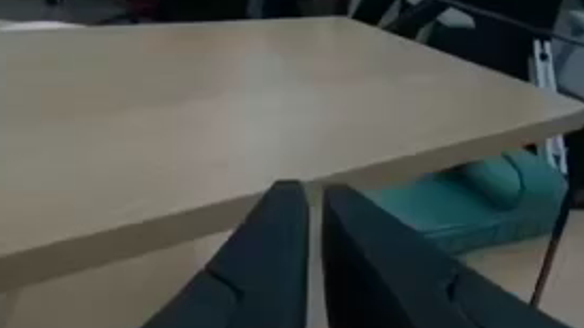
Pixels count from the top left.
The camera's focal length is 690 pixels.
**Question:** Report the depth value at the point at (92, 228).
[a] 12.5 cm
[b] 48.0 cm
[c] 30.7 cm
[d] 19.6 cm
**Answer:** d

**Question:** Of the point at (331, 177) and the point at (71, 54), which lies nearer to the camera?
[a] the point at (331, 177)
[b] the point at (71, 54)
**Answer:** a

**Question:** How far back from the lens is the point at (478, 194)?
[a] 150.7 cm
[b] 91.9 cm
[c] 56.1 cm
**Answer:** c

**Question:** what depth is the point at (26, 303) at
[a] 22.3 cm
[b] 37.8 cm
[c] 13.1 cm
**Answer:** b

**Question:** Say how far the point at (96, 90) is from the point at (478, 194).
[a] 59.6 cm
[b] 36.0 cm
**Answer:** b

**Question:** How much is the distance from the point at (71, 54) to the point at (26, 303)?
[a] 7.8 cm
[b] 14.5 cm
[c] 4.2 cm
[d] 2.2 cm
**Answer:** b

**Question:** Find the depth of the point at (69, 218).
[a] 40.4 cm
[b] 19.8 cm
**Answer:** b

